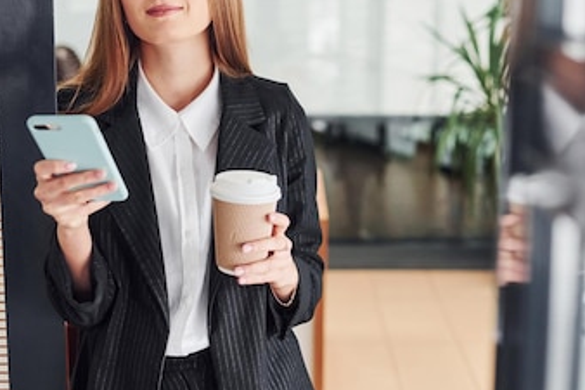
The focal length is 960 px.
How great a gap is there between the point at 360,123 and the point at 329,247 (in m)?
0.72

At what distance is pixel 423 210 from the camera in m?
5.44

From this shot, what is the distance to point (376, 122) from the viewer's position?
5.34 m

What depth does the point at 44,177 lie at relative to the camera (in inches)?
53.4

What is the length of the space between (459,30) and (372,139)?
774 millimetres

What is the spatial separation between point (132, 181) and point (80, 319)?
229 mm

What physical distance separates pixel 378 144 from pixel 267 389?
12.7ft

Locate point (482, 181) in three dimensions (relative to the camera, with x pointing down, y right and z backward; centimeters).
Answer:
(-8, 107, -537)

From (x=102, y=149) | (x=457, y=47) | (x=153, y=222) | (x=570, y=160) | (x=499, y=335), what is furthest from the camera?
(x=457, y=47)

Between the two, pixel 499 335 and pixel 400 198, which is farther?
pixel 400 198

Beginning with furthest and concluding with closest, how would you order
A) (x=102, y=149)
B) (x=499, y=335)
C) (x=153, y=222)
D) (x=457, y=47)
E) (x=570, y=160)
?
(x=457, y=47) > (x=153, y=222) > (x=102, y=149) > (x=499, y=335) > (x=570, y=160)

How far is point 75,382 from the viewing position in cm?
164

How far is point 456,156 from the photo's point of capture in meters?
5.33

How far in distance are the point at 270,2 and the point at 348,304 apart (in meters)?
1.69

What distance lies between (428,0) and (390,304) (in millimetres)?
1696

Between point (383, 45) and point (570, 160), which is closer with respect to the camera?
point (570, 160)

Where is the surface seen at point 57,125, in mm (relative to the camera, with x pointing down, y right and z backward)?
(-89, -299, -1236)

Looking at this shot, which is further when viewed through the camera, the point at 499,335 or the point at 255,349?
the point at 255,349

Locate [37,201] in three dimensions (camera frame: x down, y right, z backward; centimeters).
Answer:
(1, -40, -153)

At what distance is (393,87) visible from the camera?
5314mm

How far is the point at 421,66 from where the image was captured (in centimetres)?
530

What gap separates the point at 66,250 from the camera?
1.46 meters

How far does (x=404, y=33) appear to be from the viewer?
17.3ft
